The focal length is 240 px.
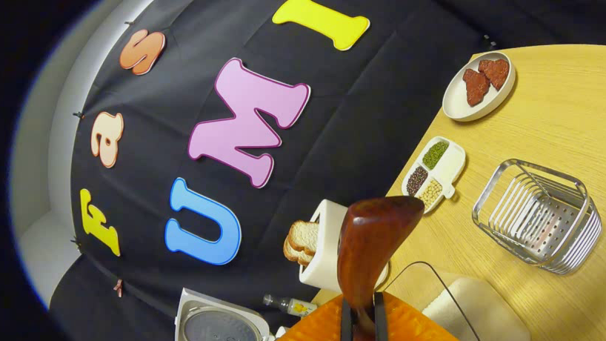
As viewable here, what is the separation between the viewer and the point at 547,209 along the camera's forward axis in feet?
0.456

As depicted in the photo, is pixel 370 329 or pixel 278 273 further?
pixel 278 273

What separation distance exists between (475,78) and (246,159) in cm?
64.4

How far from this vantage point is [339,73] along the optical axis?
2.064 feet

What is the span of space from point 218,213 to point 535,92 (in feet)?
2.918

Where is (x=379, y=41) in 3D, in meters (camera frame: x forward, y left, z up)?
(0.592, -0.198, 0.446)

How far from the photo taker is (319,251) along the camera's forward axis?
392 millimetres

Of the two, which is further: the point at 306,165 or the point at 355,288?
the point at 306,165

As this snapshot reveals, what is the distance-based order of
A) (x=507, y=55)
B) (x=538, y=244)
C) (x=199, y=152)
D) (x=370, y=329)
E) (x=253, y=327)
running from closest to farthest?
1. (x=370, y=329)
2. (x=538, y=244)
3. (x=507, y=55)
4. (x=253, y=327)
5. (x=199, y=152)

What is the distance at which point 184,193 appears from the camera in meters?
0.764

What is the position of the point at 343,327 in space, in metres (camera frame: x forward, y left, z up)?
(0.087, -0.014, -0.081)

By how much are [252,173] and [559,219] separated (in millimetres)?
723

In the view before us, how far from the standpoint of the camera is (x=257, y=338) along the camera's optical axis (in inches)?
17.02

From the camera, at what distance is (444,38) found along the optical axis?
0.558 metres

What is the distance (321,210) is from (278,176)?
26.4 centimetres

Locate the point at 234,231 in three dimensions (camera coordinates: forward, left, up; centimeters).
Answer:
(77.9, 24.5, -22.9)

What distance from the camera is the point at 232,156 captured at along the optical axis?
2.360 ft

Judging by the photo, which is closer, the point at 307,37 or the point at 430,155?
the point at 430,155

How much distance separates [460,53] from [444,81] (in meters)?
0.150

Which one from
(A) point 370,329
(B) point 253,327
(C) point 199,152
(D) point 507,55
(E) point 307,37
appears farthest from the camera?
(C) point 199,152

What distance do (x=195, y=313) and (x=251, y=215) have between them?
0.409 metres

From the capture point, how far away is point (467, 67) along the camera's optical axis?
387 mm

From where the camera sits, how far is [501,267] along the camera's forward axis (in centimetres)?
17.3
